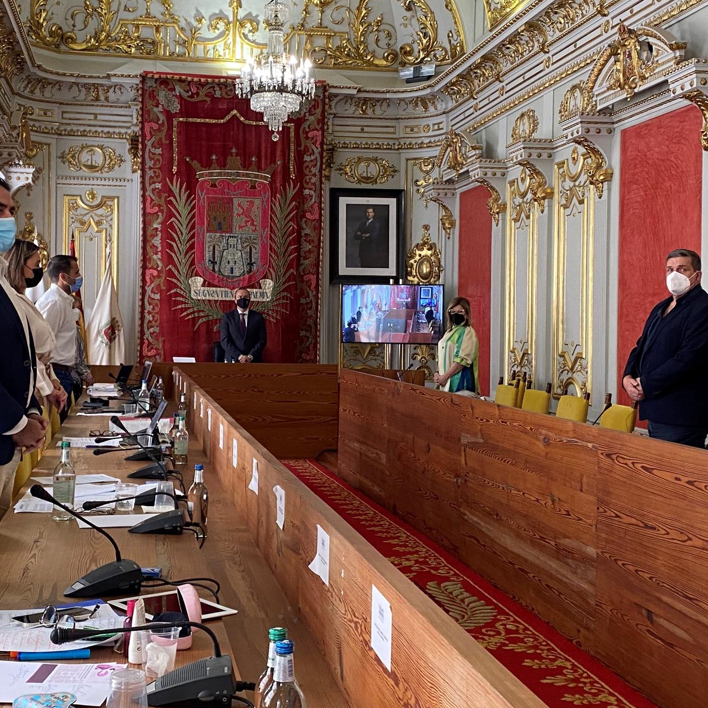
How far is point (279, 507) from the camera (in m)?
2.211
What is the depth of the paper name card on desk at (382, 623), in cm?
141.7
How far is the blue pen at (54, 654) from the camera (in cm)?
166.1
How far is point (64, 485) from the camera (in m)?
3.006
